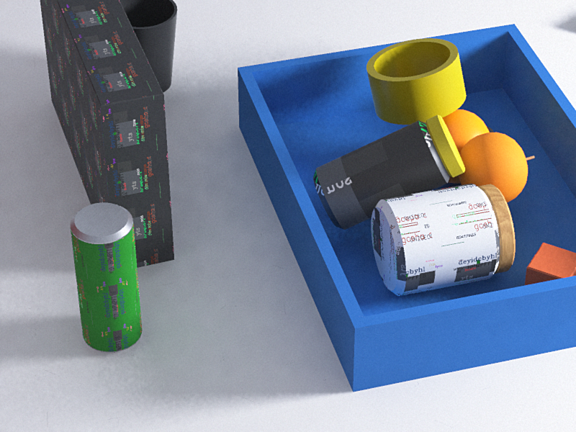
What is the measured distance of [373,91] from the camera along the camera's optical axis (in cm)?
161.0

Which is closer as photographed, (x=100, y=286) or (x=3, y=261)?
(x=100, y=286)

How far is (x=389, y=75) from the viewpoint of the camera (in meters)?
1.648

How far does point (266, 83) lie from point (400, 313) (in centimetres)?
38.2

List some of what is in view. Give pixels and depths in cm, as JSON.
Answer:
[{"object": "box", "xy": [111, 116], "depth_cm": 141.9}, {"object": "jar", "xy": [387, 171], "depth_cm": 150.0}]

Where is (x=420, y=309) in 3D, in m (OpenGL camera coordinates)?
(0.112, -0.079, -1.377)

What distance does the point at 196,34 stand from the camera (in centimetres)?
184.4

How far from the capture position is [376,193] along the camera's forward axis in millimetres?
1505

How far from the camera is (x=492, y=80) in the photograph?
1.744m

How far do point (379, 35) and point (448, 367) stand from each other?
1.762 feet

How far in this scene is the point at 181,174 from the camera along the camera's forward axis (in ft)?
5.396

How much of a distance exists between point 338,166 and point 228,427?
281 millimetres

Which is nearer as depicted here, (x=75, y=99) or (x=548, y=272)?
(x=548, y=272)

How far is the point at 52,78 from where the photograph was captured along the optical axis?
5.551 feet

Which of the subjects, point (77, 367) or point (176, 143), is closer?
point (77, 367)

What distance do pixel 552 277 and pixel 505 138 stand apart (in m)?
0.152

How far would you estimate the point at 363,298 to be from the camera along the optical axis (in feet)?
4.908

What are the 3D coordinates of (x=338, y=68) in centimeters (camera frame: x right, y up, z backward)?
(5.2, 15.2, -167.9)
